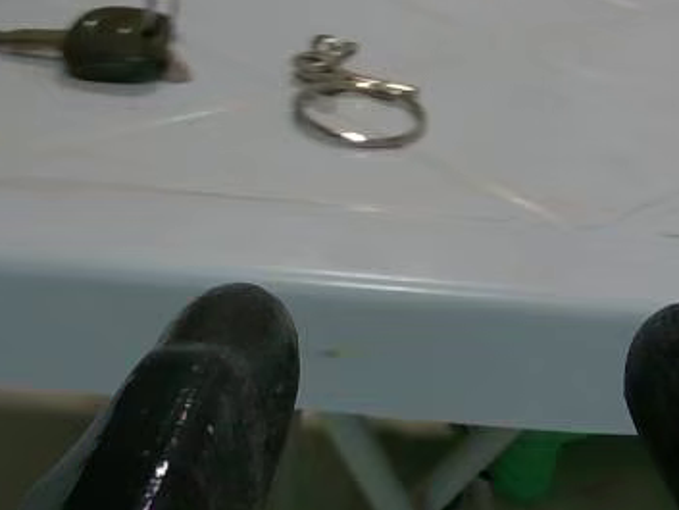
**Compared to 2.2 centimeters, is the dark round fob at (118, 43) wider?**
yes

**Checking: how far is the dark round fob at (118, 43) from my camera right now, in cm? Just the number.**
24.6

